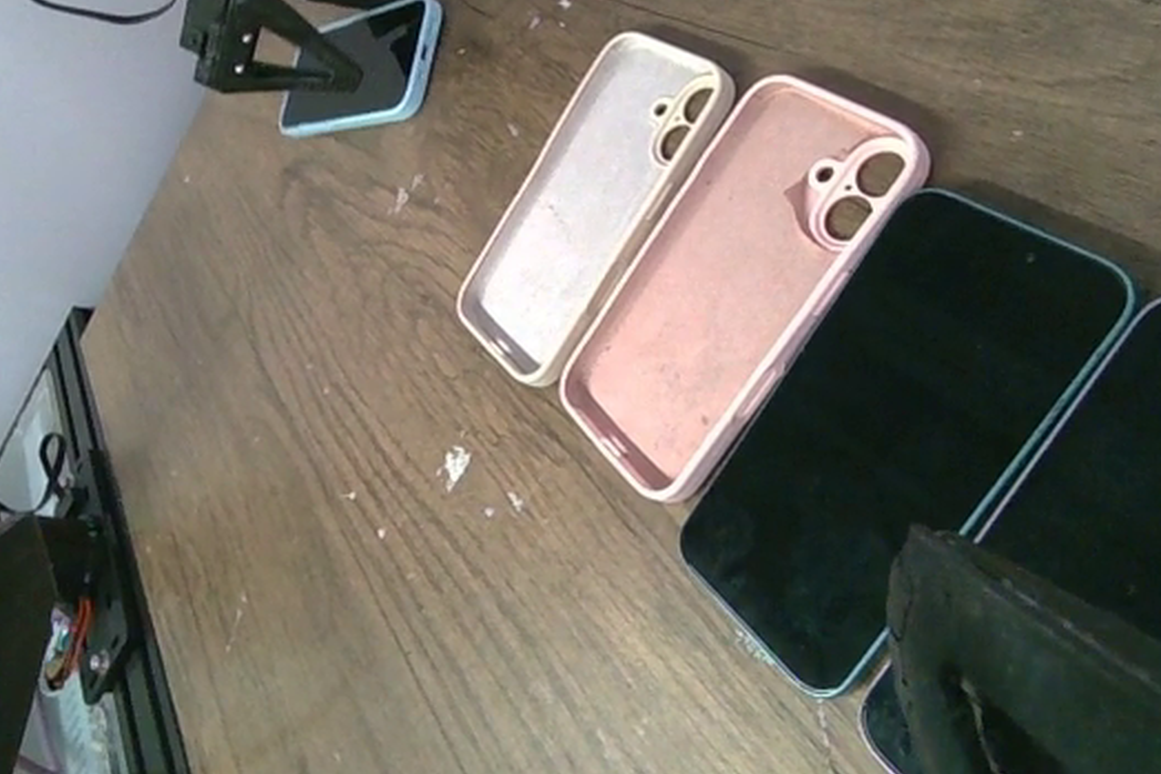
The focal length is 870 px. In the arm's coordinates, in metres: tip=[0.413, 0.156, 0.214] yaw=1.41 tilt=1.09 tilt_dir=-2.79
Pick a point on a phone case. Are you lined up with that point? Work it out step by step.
Phone case: pixel (650, 100)
Where the gripper would land if lowered straight down: (1010, 644)
Offset right in the picture ≈ -0.088 m
Offset up in the picture ≈ 0.216 m
Picture right, in the arm's axes = (cos(yaw), sin(yaw)) = (cos(1.41), sin(1.41)) = (0.160, 0.987)
Picture up, in the arm's axes = (-sin(yaw), cos(yaw)) = (-0.987, 0.160)
Move = offset right × picture right + offset up × picture up = -0.088 × (0.160, 0.987) + 0.216 × (-0.987, 0.160) = (-0.227, -0.052) m
Target = tip + move = (0.413, 0.156) + (-0.227, -0.052) = (0.186, 0.104) m
Length of the move = √((-0.227)² + (-0.052)²) = 0.233 m
Lined up (within 0.02 m)? 0.233 ≥ 0.02, so no
